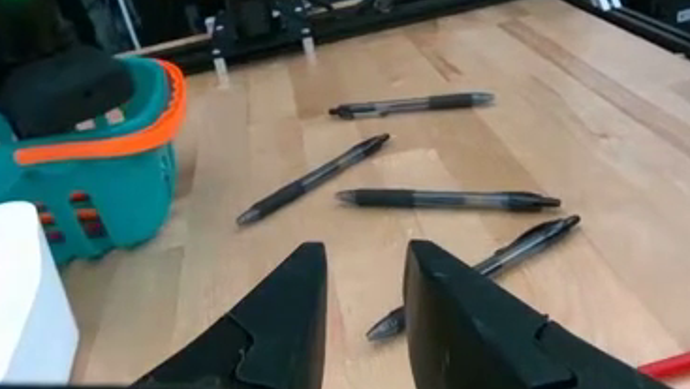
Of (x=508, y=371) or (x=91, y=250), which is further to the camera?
(x=91, y=250)

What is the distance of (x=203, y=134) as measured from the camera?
0.57 meters

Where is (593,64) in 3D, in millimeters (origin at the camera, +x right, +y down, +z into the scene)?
(222, -117, 551)

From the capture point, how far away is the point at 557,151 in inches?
17.17

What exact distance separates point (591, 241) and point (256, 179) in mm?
247

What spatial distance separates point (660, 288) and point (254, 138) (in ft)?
1.14

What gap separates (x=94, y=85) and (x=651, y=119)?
1.261ft

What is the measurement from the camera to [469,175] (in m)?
0.43

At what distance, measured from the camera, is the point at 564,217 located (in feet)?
1.22

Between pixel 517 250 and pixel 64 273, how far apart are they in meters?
0.30

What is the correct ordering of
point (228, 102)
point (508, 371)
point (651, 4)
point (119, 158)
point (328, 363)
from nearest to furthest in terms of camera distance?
point (508, 371)
point (328, 363)
point (119, 158)
point (228, 102)
point (651, 4)

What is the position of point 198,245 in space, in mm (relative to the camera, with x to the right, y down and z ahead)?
(-101, 35, 414)

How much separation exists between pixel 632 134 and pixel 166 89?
1.097 ft

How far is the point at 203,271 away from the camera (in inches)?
15.29

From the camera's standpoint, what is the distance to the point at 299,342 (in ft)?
0.22

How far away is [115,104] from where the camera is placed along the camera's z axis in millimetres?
357

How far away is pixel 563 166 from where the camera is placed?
0.42 meters

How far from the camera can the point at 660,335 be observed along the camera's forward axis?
287mm

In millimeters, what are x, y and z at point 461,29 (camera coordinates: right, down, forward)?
(133, -190, 697)

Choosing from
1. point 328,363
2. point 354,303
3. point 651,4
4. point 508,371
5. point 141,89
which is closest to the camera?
point 508,371

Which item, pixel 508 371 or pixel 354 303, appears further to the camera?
pixel 354 303

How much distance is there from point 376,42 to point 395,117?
214mm

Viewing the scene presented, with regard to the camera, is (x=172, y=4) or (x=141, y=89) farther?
(x=172, y=4)
